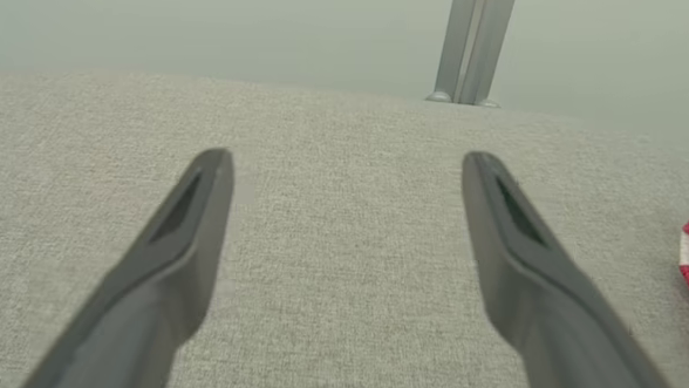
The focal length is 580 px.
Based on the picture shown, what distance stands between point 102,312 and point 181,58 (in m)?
0.784

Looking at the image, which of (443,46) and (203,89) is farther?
(443,46)

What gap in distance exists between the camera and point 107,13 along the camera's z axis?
759 millimetres

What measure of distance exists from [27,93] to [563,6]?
0.656 meters

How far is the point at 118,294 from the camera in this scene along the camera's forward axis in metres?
0.074

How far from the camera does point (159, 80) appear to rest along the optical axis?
0.467 metres

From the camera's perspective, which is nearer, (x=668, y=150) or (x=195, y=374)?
(x=195, y=374)

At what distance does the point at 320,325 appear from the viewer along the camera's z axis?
0.268 meters

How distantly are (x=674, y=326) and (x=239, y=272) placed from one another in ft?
0.712

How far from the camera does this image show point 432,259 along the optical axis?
31.0 cm

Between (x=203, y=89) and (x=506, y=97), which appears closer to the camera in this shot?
(x=203, y=89)

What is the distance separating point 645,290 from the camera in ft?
1.020

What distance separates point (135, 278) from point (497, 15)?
2.527 ft

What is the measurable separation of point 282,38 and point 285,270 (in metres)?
0.559

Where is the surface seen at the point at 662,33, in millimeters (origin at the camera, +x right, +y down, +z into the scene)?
(441, -223, 779)

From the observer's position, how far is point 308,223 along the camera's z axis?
32.3 centimetres

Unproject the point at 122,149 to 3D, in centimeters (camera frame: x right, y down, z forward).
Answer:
(-14.4, -2.9, 36.7)

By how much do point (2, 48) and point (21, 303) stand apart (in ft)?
2.223

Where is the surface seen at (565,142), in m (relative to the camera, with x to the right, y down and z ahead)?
(0.174, -0.041, 0.452)

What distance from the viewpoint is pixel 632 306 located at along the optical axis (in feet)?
0.981

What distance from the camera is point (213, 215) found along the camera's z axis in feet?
0.300

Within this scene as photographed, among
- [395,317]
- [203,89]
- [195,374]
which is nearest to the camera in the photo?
[195,374]

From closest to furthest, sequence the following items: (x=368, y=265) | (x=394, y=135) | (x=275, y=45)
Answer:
(x=368, y=265), (x=394, y=135), (x=275, y=45)
